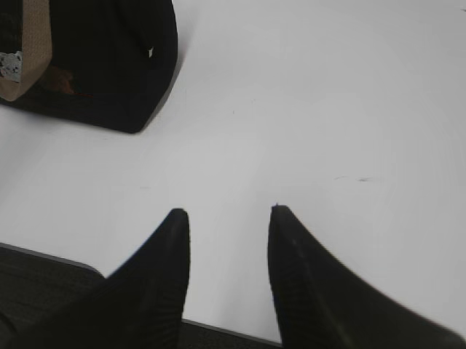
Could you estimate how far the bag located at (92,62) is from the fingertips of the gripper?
~0.298m
